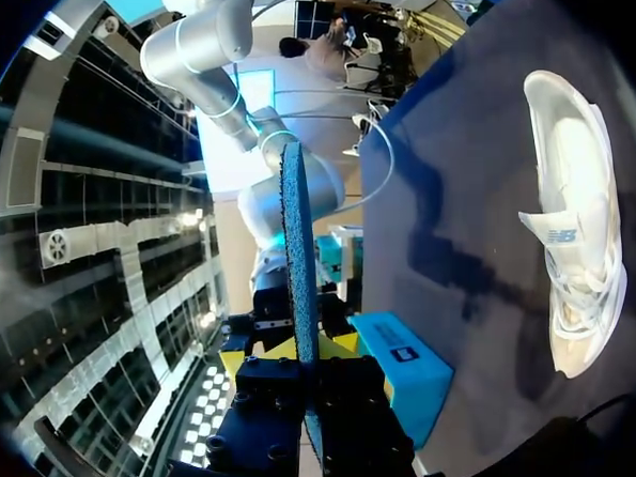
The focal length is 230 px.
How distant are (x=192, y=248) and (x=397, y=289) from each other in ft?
21.043

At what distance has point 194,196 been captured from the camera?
5.903m

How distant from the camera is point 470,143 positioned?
0.305 metres

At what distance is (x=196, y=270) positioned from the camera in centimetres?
577.5

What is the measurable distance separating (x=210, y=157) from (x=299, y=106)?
2.940 ft

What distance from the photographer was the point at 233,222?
224.6 centimetres

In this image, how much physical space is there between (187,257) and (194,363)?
3.039 m

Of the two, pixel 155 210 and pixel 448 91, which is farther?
pixel 155 210

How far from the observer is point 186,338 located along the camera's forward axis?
4859mm

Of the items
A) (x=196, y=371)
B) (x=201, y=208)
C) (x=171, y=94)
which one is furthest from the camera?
(x=201, y=208)

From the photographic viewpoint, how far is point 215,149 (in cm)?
166.1

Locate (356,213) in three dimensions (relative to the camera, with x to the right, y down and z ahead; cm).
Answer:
(39.7, -26.0, 230.3)

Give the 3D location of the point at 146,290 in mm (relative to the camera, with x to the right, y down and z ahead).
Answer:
(-3705, 1086, 3783)

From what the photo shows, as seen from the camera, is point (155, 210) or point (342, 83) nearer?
point (342, 83)

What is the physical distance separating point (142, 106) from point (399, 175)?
18.403 feet

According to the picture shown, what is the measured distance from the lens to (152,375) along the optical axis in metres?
3.184

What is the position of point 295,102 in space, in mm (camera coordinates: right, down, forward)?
(-186, -1192, 1712)

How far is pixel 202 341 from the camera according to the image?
5594 mm

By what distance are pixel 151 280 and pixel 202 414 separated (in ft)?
10.901

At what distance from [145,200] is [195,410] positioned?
5015mm

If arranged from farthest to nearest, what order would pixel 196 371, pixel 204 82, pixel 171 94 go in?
pixel 196 371
pixel 171 94
pixel 204 82

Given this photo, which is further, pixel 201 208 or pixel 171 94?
pixel 201 208

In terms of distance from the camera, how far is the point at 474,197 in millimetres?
318
